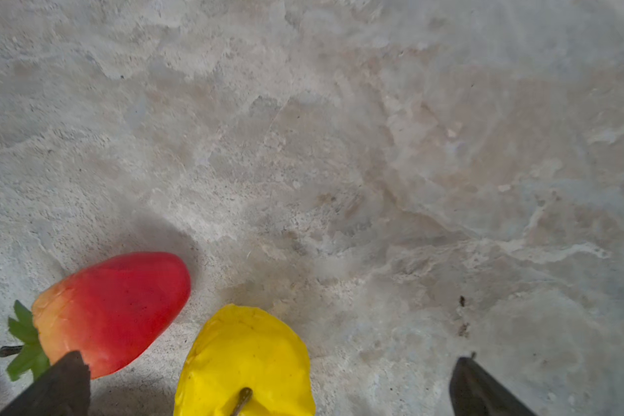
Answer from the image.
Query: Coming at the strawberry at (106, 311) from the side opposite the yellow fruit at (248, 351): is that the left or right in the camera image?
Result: Left
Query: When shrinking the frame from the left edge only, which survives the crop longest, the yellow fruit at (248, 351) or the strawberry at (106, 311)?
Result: The yellow fruit
